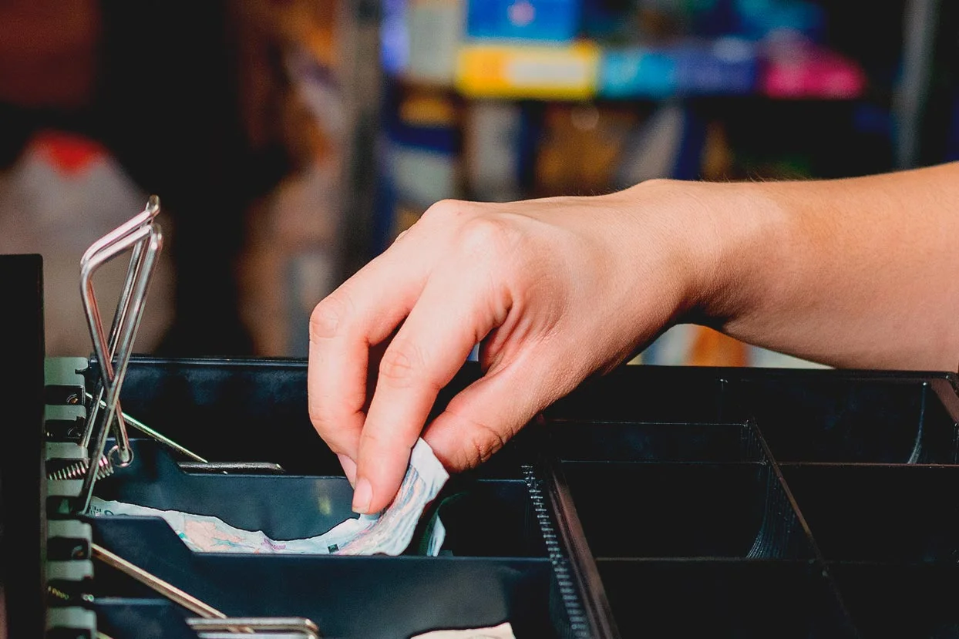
distance the yellow box located at <529, 71> to the blue box located at <679, 70>:
6.1 inches
distance the metal bill clip located at <117, 337> to the paper money located at <328, 543>:
4.2 inches
distance the coiled spring located at <82, 470> to the spot at pixel <569, 274>:
7.8 inches
distance the spot at pixel <307, 18> to the spot at pixel <602, 374>:
34.7 inches
camera-to-coiled spring located at <82, 470> distance:
19.9 inches
far object the yellow box located at <529, 71> vs the paper money located at <328, 543>:
The yellow box
estimated depth of the blue box located at <679, 70>:
57.3 inches
the metal bill clip located at <117, 337> observed depth:
20.3 inches
